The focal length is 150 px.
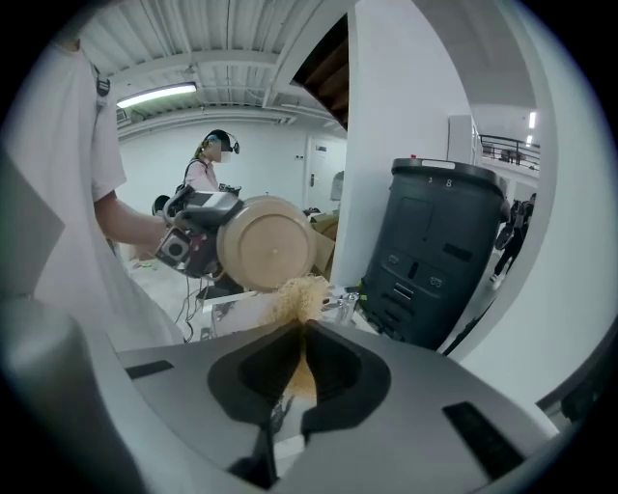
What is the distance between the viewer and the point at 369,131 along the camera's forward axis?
63.9 centimetres

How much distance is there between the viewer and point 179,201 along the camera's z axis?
0.526 feet

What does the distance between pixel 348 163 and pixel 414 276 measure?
0.691m

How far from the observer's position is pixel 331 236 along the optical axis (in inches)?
53.87

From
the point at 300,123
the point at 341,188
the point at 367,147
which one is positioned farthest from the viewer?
the point at 300,123

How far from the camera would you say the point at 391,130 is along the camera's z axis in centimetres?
67.4

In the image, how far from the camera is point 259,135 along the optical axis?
2529mm

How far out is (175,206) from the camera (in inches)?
6.32

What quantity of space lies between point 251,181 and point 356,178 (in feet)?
9.271

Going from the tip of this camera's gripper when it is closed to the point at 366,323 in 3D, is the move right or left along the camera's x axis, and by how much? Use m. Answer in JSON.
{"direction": "right", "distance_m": 0.183}

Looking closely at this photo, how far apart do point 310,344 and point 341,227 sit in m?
0.862

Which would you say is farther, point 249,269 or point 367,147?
point 367,147

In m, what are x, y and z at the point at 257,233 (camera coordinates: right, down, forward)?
(-0.038, -0.013, 0.110)

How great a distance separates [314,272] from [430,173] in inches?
38.77

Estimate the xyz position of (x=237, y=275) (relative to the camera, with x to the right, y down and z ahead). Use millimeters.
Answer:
(-58, 22, 116)

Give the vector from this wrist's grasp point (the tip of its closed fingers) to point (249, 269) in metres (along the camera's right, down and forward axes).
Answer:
(-0.038, -0.037, 0.006)

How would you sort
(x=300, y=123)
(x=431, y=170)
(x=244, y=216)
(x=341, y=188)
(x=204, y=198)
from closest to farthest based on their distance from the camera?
1. (x=244, y=216)
2. (x=204, y=198)
3. (x=431, y=170)
4. (x=341, y=188)
5. (x=300, y=123)

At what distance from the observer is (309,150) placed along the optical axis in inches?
118.45

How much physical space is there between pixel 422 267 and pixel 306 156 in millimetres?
3396

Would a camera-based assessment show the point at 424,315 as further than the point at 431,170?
Yes

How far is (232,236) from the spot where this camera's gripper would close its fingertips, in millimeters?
81

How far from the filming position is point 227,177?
104.96 inches

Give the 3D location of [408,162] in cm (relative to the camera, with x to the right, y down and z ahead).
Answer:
(42.6, -36.0, 47.4)

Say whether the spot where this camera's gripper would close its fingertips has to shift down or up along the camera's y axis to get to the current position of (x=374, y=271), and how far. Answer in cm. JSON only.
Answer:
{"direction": "down", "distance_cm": 7.6}

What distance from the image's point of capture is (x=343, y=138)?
10.024 feet

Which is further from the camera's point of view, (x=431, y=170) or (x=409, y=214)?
(x=409, y=214)

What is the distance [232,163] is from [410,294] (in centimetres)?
348.4
